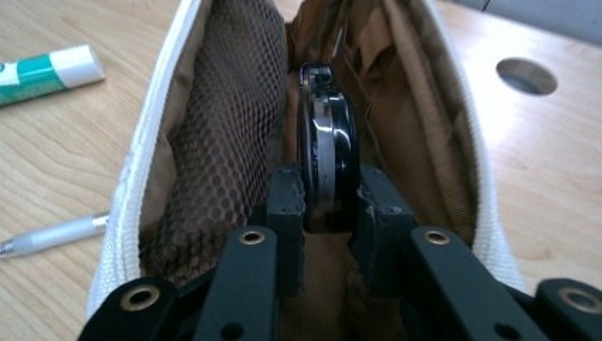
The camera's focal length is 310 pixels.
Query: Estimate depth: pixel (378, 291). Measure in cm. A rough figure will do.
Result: Roughly 8 cm.
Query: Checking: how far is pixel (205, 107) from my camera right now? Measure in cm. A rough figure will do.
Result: It's about 12 cm away.
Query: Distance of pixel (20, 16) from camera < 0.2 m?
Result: Nope.
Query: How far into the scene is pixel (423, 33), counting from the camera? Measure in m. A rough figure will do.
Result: 0.11 m or so.
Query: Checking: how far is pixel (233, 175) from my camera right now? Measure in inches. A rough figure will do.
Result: 4 in, roughly.
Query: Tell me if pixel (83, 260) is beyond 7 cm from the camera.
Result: Yep.
